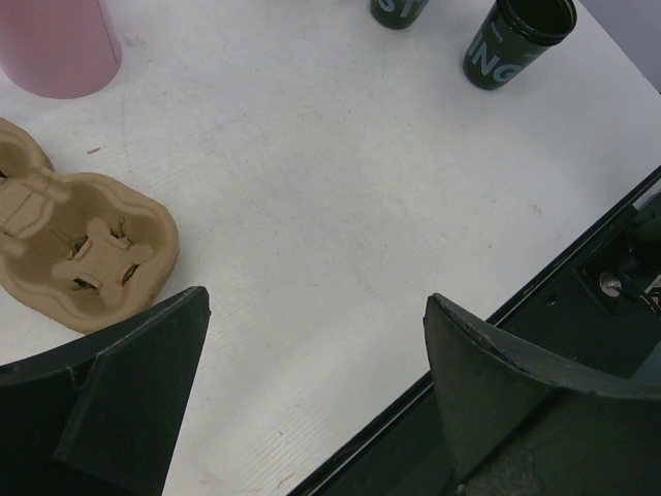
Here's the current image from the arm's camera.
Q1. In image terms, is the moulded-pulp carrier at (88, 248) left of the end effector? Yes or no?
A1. Yes

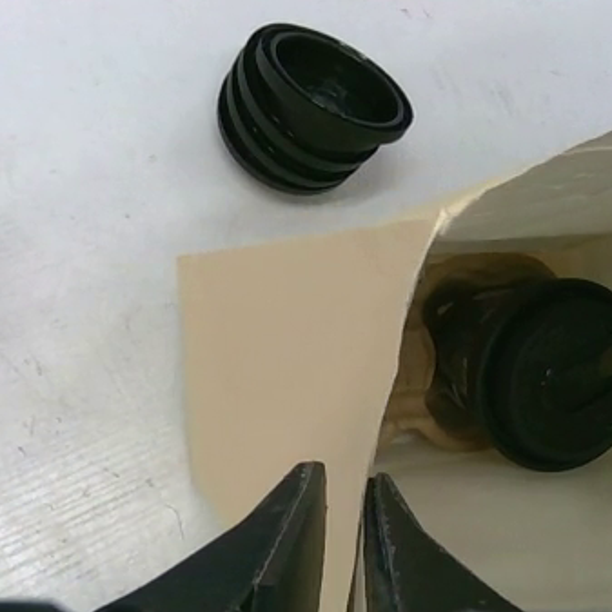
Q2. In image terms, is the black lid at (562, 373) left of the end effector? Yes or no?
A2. No

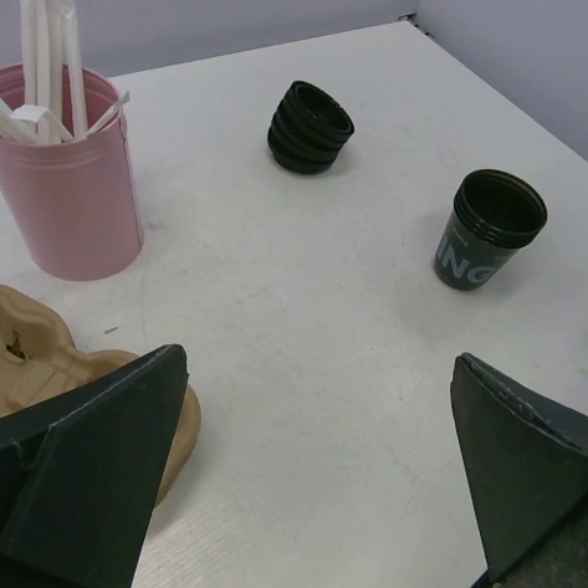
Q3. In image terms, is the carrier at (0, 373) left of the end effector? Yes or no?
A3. Yes

